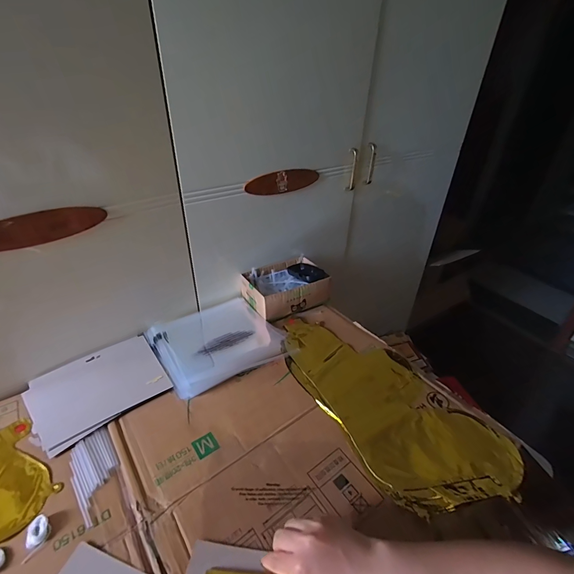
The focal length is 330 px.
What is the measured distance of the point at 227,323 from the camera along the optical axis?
0.832 m

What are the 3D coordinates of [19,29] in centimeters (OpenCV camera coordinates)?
(-43.3, -41.8, 53.7)

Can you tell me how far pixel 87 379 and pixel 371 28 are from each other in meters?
0.895

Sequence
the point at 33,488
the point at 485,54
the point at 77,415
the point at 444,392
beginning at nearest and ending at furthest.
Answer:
the point at 33,488, the point at 77,415, the point at 444,392, the point at 485,54

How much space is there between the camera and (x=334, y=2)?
26.71 inches

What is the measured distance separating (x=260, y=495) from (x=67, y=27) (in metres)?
0.813

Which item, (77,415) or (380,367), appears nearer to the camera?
(77,415)

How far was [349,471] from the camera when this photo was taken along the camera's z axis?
0.496 metres

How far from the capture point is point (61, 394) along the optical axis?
1.923ft

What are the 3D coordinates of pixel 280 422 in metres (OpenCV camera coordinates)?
(-0.011, 0.227, 0.555)

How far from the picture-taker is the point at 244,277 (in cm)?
80.4

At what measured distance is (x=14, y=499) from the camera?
447 mm

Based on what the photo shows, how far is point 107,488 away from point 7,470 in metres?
0.157

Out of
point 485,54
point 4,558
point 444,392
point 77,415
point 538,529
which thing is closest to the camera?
point 4,558

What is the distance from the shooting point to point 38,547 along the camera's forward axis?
0.405m

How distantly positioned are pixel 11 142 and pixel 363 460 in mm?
805

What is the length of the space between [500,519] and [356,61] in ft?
3.495

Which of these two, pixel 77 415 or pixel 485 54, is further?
pixel 485 54

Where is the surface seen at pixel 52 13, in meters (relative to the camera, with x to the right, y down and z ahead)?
(-0.388, -0.453, 0.548)

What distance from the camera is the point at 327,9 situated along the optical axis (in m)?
0.688

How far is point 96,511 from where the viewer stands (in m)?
0.438

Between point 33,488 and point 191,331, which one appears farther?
point 191,331

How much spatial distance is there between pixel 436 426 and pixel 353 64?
761 millimetres
